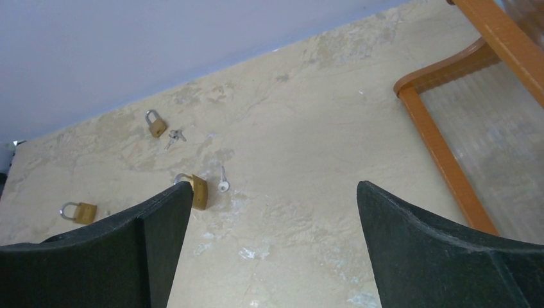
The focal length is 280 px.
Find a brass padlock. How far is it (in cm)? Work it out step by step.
Position in the image: (85, 210)
Endpoints: (75, 223), (79, 202)
Span in the image = √((79 - 75)² + (223 - 202)²) = 21 px
Actual span ≈ 3.5 cm
Distance from the camera = focal length · actual span / span in the image = 280 · 3.5 / 21 = 46.7 cm
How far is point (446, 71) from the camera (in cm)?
35.8
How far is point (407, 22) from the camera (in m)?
0.432
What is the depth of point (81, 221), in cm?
49.3
